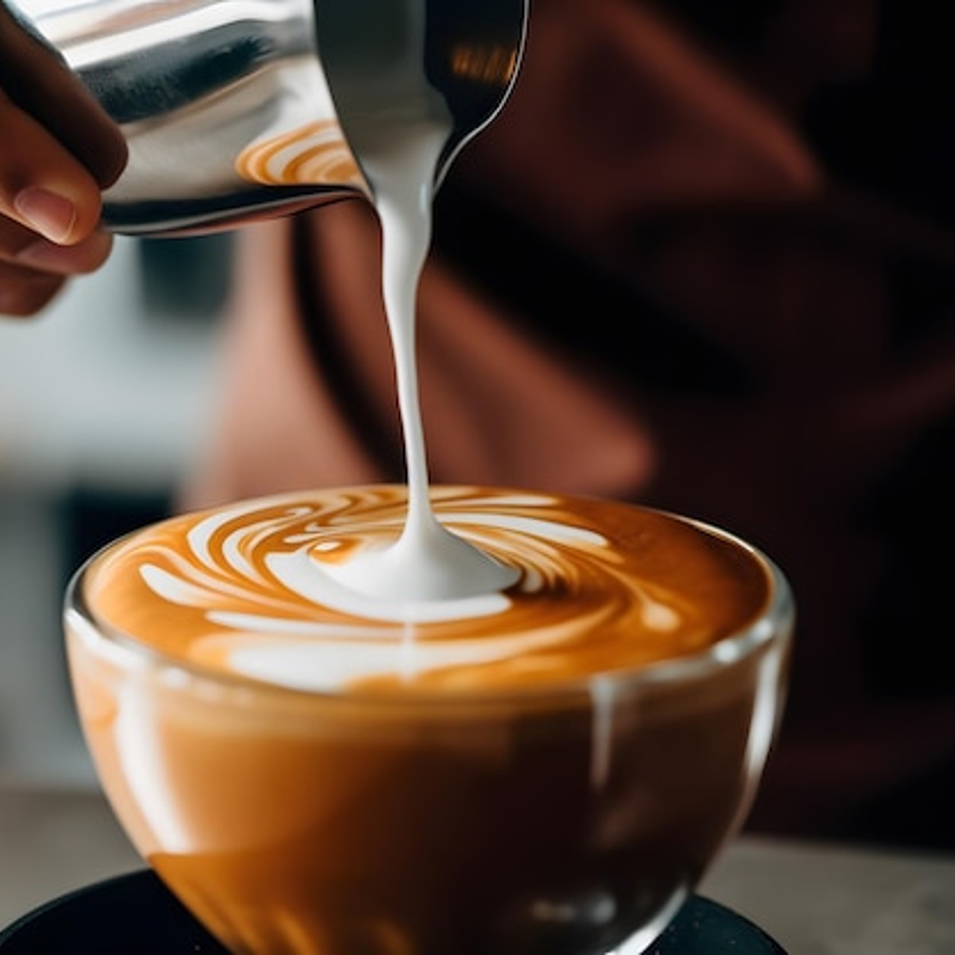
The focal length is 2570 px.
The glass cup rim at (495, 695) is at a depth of 338 millimeters.
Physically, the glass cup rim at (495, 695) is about 100 millimeters in length.
